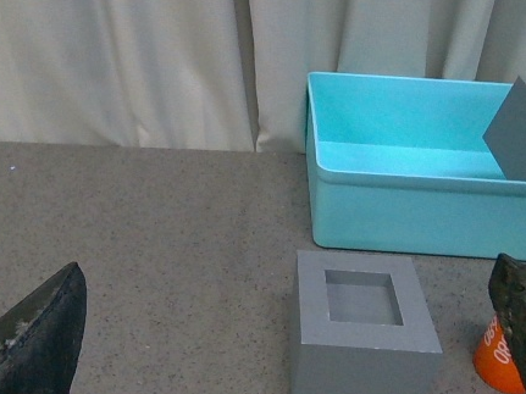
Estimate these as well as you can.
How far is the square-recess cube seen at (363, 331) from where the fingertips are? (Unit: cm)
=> 25cm in a straight line.
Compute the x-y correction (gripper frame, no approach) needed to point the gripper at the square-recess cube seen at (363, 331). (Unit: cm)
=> Move 7cm to the right and 18cm down.
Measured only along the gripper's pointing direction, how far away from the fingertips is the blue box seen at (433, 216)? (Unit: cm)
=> That'd be 31cm.
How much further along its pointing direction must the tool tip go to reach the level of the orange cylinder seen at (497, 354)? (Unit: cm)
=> Something like 17cm.
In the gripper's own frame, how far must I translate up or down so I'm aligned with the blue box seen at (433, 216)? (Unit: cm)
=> Move the gripper 19cm down.
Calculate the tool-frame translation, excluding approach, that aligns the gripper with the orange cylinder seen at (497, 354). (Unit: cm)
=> Move 19cm to the right and 23cm down.
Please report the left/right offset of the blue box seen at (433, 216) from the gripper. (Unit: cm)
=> About 18cm to the right, I think.
